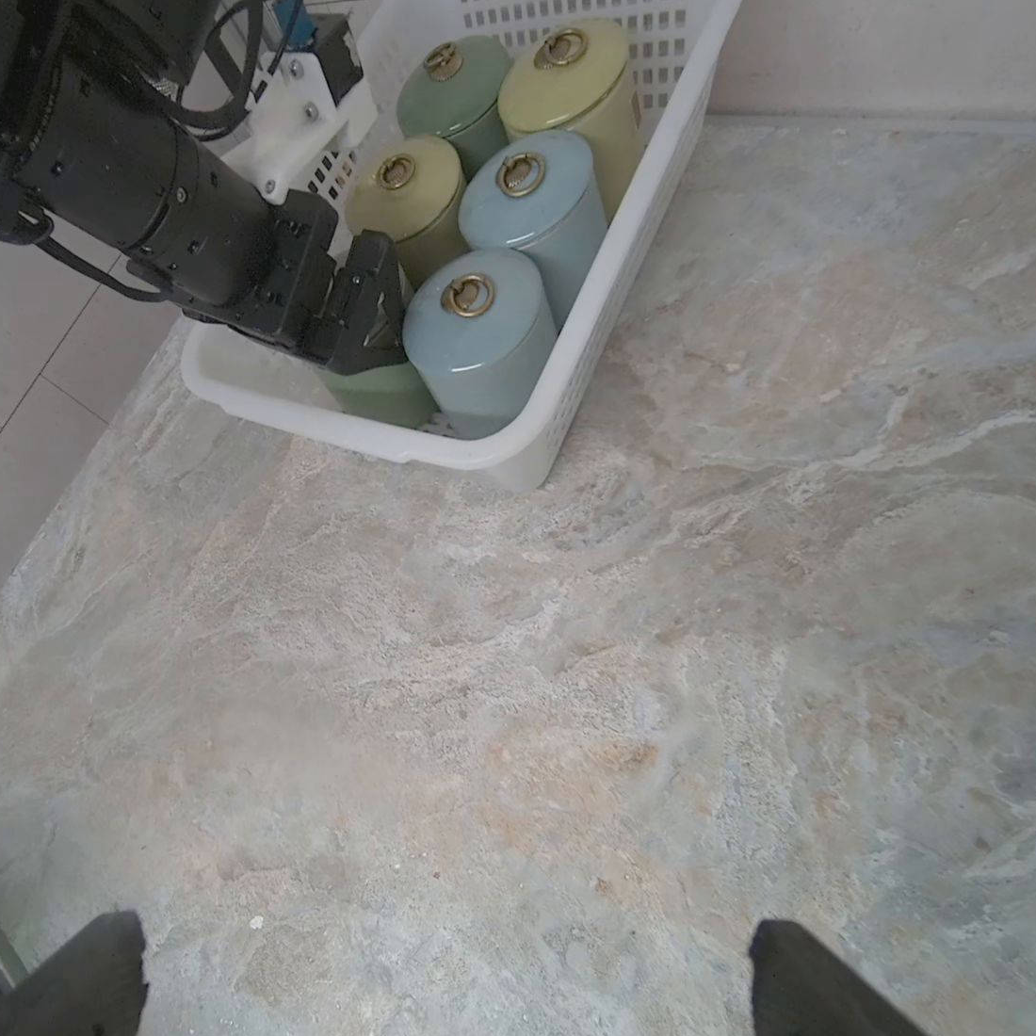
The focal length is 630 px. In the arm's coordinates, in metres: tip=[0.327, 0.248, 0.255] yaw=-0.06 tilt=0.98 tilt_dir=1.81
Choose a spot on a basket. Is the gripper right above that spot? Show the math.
Basket: pixel (270, 401)
Spot straight below the gripper: (653, 921)
Error right in the image ≈ -0.170 m
Error up in the image ≈ 0.253 m
Image right, in the arm's axes = (cos(yaw), sin(yaw)) = (cos(-0.06), sin(-0.06)) = (0.998, -0.060)
Image up, in the arm's axes = (-sin(yaw), cos(yaw)) = (0.060, 0.998)
Move = error right * image right + error up * image up = -0.170 * (0.998, -0.060) + 0.253 * (0.060, 0.998) = (-0.154, 0.263) m
New position = tip + move = (0.327, 0.248) + (-0.154, 0.263) = (0.173, 0.511) m
Length of the move = sqrt((-0.154)^2 + 0.263^2) = 0.305 m
Lined up (within 0.02 m)? 0.305 >= 0.02, so no
